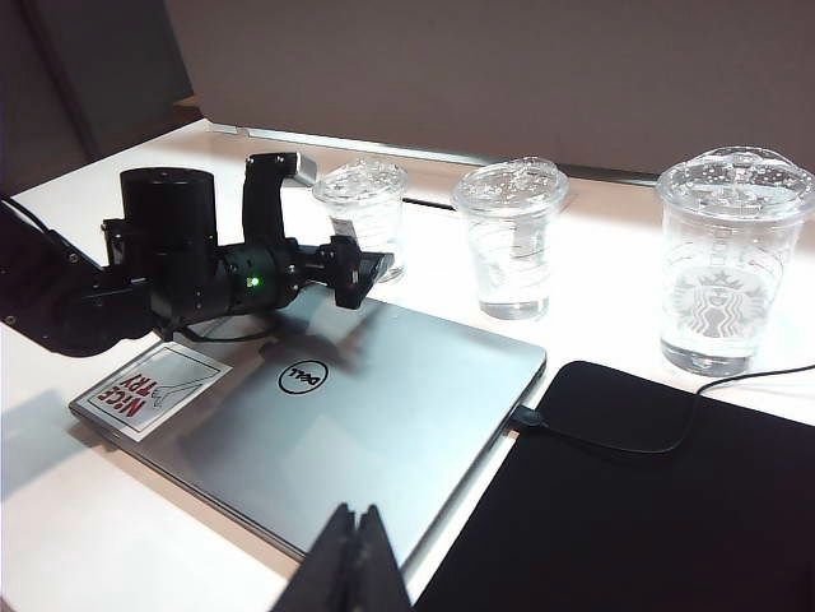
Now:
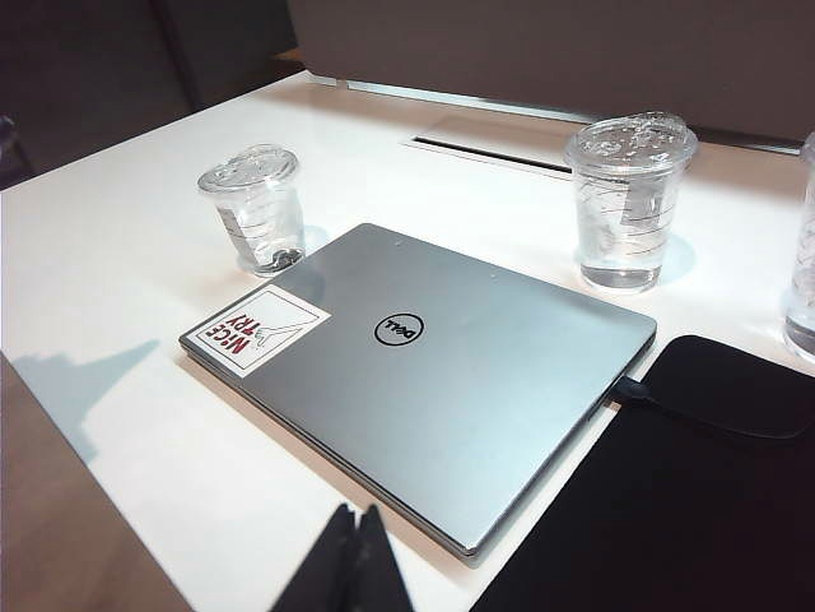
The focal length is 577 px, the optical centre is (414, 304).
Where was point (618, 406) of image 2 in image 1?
[516, 434]
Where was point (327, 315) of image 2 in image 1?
[228, 368]
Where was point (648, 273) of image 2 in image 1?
[538, 304]
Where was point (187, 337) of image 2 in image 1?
[78, 402]
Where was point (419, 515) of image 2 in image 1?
hidden
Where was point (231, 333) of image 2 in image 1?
[125, 395]
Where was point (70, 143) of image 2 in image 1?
out of view
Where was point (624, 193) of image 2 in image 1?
[509, 232]
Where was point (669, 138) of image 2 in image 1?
[544, 180]
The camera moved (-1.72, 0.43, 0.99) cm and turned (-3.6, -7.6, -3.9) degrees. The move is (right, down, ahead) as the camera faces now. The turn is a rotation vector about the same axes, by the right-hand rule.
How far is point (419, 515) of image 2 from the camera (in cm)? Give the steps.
In image 1: hidden, so can't triangulate
Depth ≈ 33.2 cm
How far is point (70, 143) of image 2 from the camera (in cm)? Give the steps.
In image 1: out of view, so can't triangulate
Depth ≈ 198.5 cm
